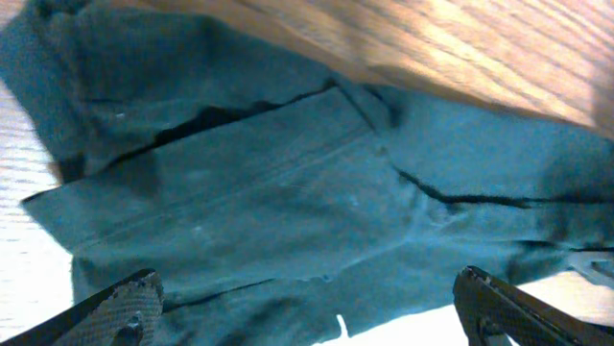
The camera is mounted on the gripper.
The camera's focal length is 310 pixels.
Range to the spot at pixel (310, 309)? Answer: 17.7 centimetres.
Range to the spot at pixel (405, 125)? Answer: 15.4 centimetres.
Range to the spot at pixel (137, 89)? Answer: 10.2 centimetres.
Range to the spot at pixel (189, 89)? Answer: 11.0 centimetres.
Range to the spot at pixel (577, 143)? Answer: 22.2 centimetres.
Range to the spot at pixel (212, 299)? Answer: 15.9 centimetres.
